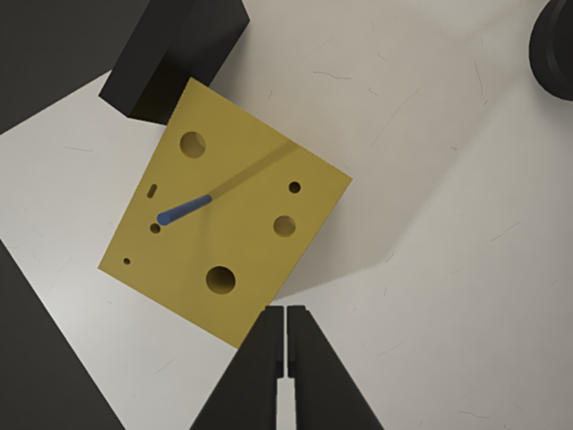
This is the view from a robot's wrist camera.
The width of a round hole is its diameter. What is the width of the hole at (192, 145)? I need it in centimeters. 1.8 centimeters
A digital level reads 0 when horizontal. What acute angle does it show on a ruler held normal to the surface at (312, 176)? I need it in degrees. 90°
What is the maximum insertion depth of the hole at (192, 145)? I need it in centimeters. 0.6 centimeters
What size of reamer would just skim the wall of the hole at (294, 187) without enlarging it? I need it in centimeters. 0.8 centimeters
